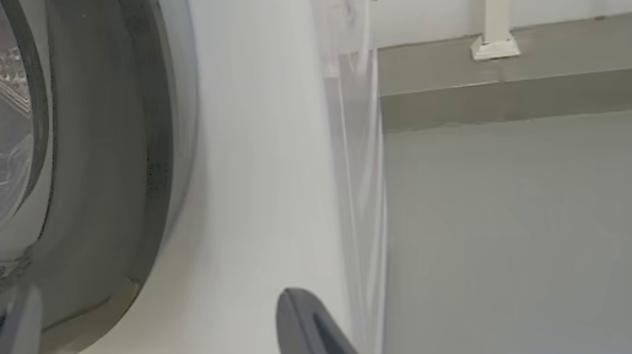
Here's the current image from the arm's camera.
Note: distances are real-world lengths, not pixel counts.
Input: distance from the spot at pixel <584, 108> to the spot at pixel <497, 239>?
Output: Roughly 318 mm.
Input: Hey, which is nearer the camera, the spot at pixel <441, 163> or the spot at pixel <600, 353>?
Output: The spot at pixel <600, 353> is closer.
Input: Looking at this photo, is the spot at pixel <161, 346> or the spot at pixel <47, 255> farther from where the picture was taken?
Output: The spot at pixel <161, 346> is farther.
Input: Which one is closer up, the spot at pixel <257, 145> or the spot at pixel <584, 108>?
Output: The spot at pixel <257, 145> sits closer.
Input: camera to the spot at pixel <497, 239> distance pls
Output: Its depth is about 802 mm.
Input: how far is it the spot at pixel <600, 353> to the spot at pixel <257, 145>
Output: I'd say 461 mm.
